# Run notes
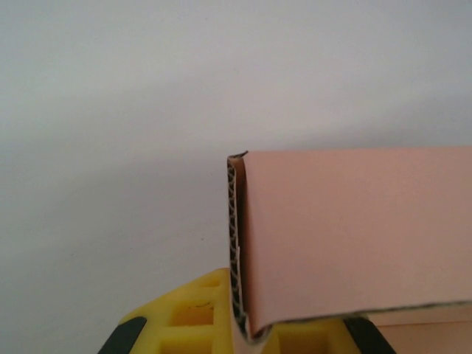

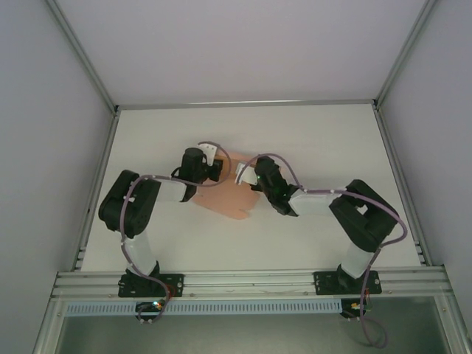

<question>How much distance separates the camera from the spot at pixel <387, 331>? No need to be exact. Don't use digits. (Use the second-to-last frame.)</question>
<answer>Fourteen centimetres.</answer>
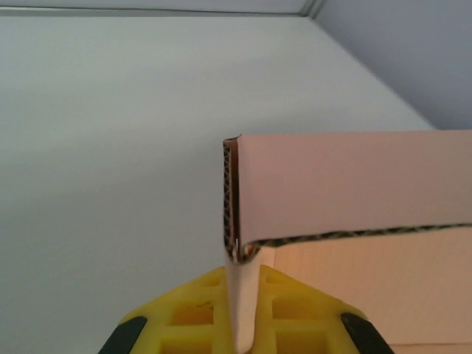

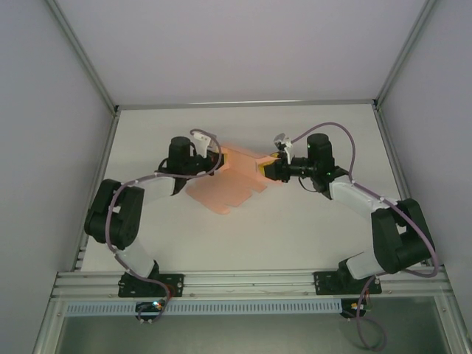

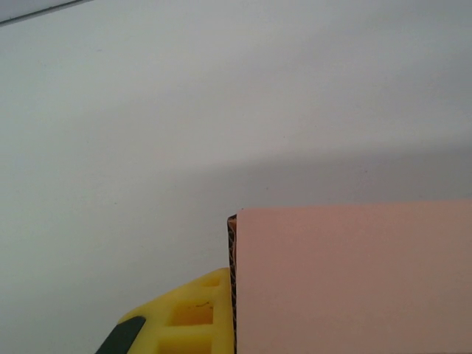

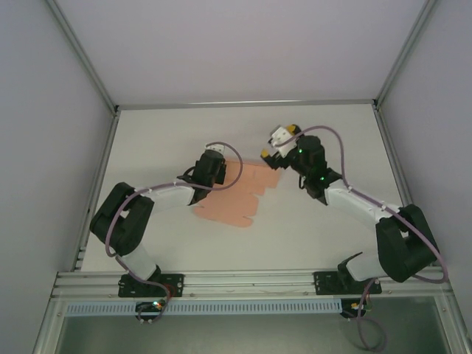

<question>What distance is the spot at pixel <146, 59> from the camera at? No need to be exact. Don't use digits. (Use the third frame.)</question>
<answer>Thirty-four centimetres.</answer>
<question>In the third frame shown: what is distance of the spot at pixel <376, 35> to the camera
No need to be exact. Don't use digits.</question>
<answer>Sixty-three centimetres.</answer>
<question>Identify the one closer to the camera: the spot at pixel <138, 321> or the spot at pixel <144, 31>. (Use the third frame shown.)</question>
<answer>The spot at pixel <138, 321>.</answer>
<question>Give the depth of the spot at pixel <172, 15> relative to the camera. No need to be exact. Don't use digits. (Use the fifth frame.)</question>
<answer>Twenty-nine centimetres.</answer>
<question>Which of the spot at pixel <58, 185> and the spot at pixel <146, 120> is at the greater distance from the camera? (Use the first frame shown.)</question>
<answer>The spot at pixel <146, 120>.</answer>
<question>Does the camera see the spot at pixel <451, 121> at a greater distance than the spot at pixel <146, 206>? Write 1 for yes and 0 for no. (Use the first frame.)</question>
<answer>1</answer>
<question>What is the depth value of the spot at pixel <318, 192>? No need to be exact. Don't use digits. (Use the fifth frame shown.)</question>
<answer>Eighteen centimetres.</answer>
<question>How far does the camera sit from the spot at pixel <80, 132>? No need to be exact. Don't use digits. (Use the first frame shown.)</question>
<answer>Eighteen centimetres.</answer>
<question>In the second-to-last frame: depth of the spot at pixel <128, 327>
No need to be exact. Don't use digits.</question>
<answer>Six centimetres.</answer>
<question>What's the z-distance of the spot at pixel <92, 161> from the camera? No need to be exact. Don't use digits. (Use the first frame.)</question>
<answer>Seventeen centimetres.</answer>
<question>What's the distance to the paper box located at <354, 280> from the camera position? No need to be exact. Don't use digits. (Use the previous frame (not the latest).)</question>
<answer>Six centimetres.</answer>
